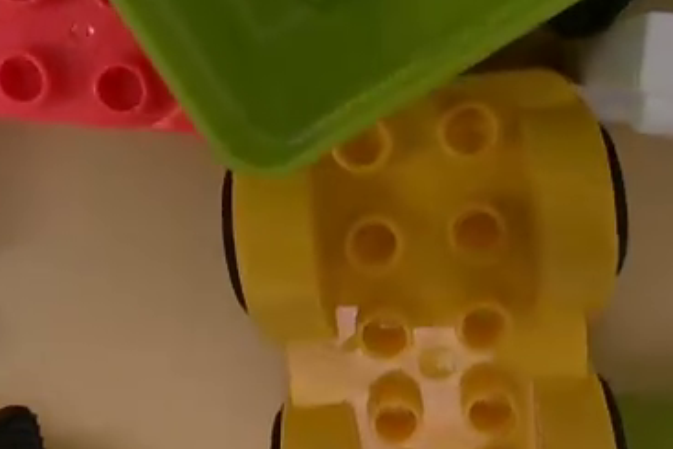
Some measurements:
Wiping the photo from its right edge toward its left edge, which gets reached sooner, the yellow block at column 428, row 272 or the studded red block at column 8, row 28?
the yellow block
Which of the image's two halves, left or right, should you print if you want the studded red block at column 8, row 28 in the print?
left
